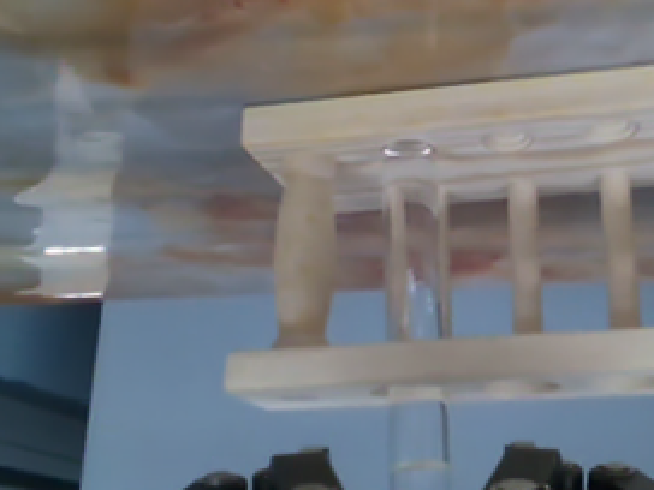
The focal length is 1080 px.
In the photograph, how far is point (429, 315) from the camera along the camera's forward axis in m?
0.303

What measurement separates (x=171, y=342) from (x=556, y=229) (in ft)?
1.069

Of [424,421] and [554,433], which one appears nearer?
[424,421]

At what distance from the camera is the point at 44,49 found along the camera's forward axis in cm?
28.1

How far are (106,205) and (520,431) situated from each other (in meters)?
0.324

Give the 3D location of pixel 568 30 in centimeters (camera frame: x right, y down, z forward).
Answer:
(5.9, -5.3, 26.1)

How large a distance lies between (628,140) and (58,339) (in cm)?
59.6

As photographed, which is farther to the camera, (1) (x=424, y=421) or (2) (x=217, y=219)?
(2) (x=217, y=219)

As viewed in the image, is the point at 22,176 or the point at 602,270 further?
the point at 602,270

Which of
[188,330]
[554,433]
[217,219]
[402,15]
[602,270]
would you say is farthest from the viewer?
[188,330]

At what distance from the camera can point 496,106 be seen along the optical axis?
28.7cm

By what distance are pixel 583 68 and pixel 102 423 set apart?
460 mm

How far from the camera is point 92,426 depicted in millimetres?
668

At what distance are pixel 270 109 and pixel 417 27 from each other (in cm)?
5.9

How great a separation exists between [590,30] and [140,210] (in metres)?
0.194

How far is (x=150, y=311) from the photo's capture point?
68.1 centimetres

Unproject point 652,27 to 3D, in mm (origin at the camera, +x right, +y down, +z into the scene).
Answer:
(80, -53, 259)

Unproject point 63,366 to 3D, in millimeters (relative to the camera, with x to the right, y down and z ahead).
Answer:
(-188, 87, 819)

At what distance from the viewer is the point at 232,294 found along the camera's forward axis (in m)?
0.507

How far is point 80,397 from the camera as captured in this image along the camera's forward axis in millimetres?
842

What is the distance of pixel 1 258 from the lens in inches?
18.06

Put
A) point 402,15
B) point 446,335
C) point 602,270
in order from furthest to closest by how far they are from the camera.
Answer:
point 602,270 > point 446,335 > point 402,15

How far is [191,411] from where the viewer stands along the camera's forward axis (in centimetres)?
66.0
